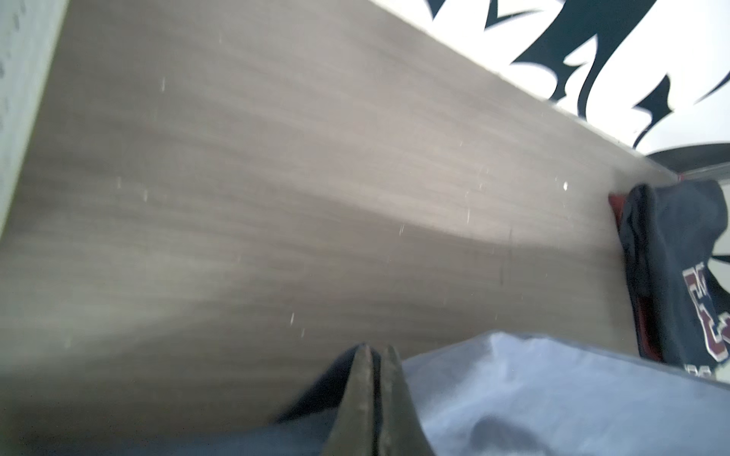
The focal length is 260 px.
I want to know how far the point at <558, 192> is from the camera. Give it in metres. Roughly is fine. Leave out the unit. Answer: 0.34
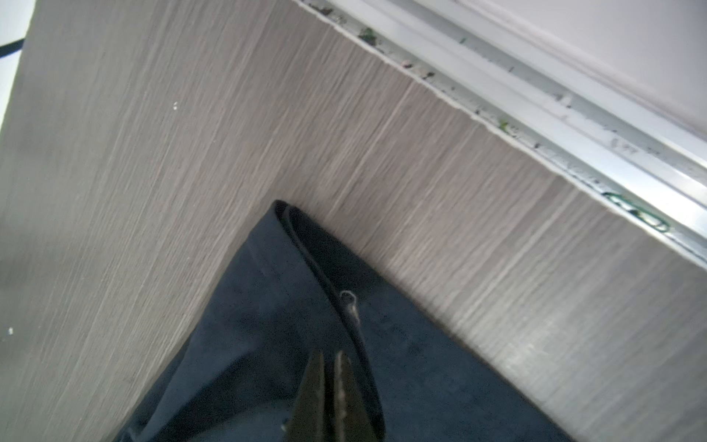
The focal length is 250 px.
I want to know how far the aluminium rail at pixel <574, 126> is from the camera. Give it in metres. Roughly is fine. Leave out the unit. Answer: 0.11
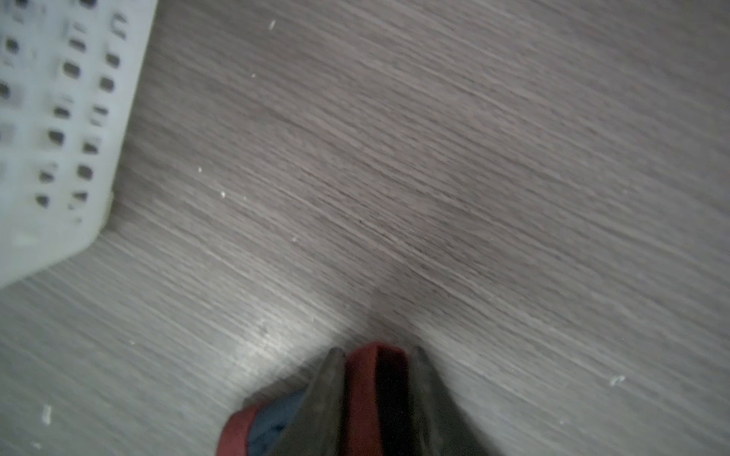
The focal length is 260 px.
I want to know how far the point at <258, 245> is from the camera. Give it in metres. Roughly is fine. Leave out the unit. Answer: 0.11
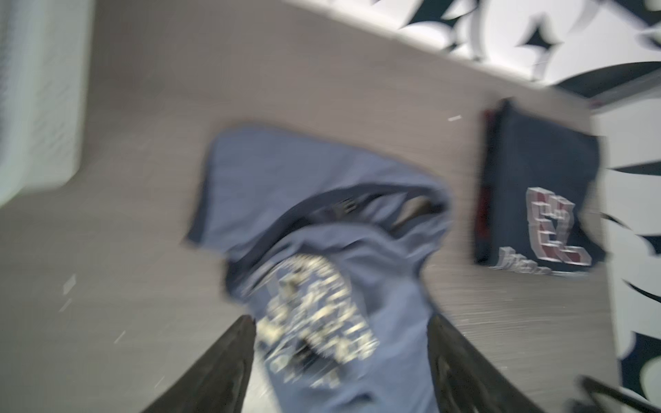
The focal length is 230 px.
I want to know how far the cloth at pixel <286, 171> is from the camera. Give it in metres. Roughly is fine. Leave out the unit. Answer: 0.30
